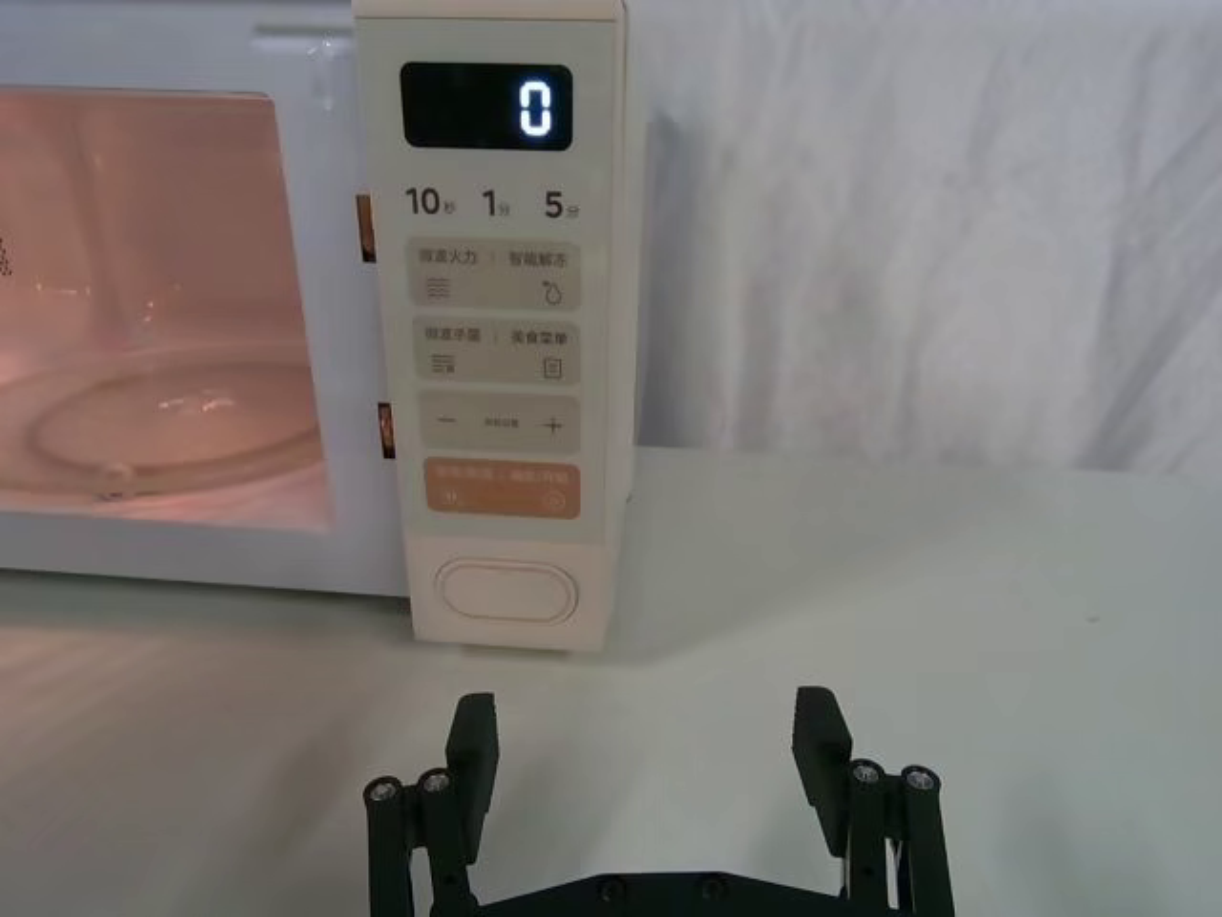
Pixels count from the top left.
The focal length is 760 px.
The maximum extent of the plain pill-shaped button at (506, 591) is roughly 5.8 centimeters.
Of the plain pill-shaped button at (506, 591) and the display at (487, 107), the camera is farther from the plain pill-shaped button.
